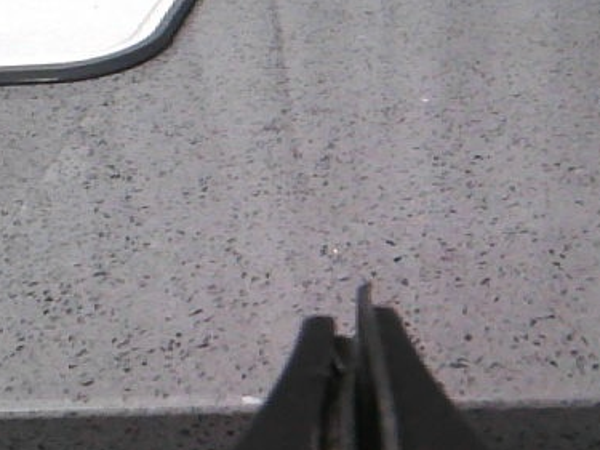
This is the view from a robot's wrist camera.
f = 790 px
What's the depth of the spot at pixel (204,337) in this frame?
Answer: Looks like 22.6 centimetres.
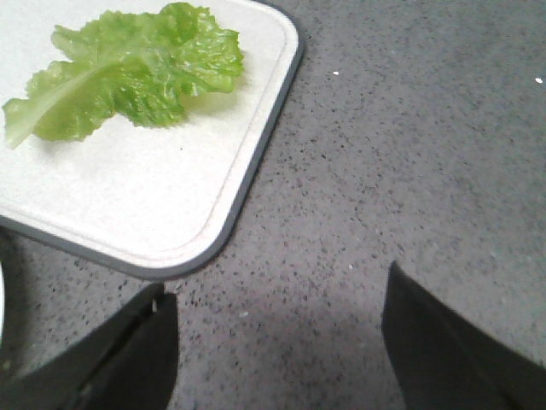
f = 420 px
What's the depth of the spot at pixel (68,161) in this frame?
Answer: Looks like 26.4 centimetres.
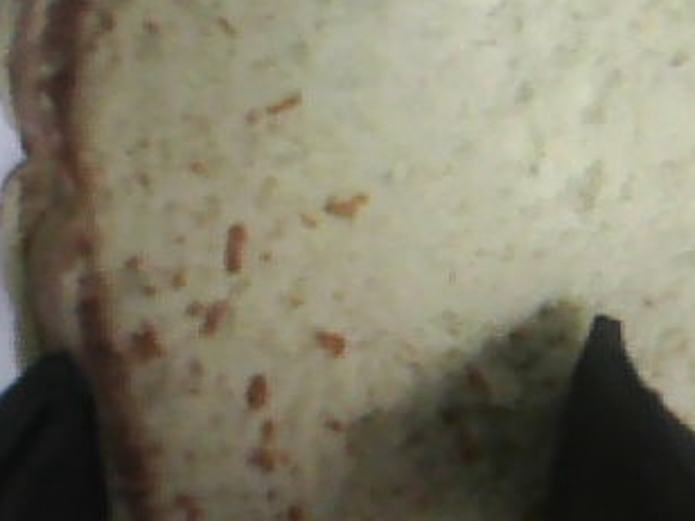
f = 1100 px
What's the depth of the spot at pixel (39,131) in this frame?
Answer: Looks like 11.9 centimetres.
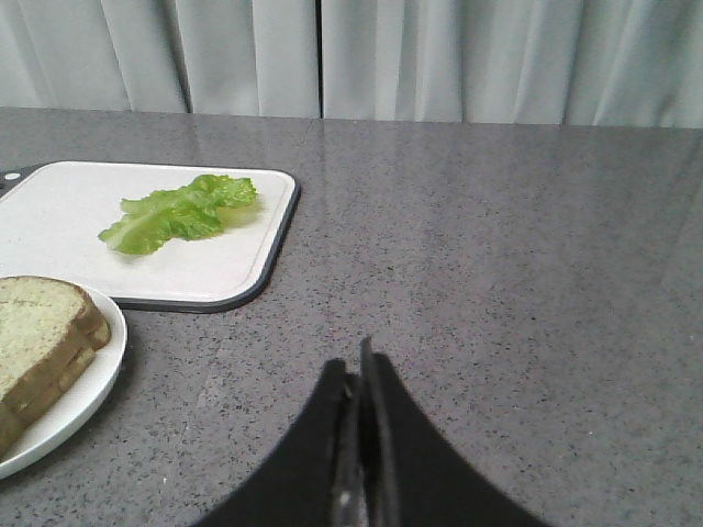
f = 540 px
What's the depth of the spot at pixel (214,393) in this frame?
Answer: Looks like 36.6 centimetres.
